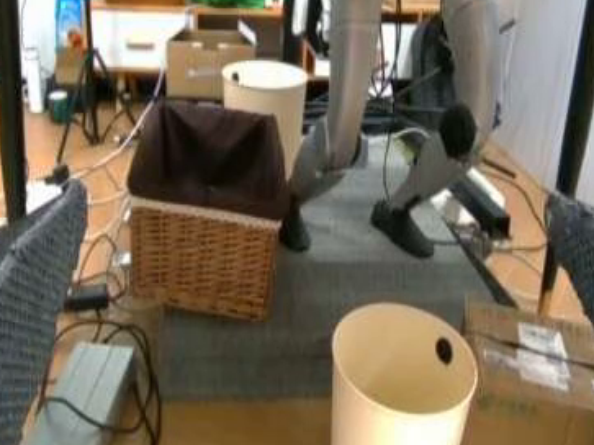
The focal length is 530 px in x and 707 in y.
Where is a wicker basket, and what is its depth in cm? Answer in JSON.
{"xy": [210, 216], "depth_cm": 105.6}
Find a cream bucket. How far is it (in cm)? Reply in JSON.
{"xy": [400, 421], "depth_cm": 74.5}
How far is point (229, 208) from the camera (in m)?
1.052
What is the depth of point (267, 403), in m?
1.129
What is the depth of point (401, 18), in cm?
249.6
